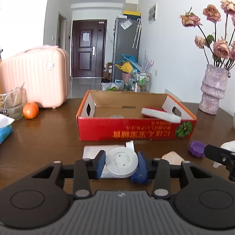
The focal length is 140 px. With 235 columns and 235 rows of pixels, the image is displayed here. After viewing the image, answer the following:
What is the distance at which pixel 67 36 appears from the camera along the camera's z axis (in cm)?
345.8

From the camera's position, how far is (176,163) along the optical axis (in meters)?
0.239

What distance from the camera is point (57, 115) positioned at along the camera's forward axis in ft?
1.508

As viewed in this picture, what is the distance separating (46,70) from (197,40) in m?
0.670

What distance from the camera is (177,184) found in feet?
0.738

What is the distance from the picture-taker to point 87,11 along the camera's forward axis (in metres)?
3.431

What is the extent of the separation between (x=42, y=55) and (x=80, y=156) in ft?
1.227

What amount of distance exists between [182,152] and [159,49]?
1.765m

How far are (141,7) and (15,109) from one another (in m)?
3.314

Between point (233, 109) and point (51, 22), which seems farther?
point (51, 22)

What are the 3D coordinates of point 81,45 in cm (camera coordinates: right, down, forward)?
(-123.9, -247.6, 403.3)

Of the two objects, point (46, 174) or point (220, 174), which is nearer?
point (46, 174)

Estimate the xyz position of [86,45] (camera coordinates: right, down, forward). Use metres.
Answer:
(-1.082, -2.457, 4.056)

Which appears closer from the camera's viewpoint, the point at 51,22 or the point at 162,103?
the point at 162,103

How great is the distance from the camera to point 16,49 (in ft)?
6.392

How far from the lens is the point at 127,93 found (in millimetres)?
523

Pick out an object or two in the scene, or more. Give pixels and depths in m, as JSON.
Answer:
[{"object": "red box", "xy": [135, 129], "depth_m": 0.333}]

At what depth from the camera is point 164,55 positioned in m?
1.539
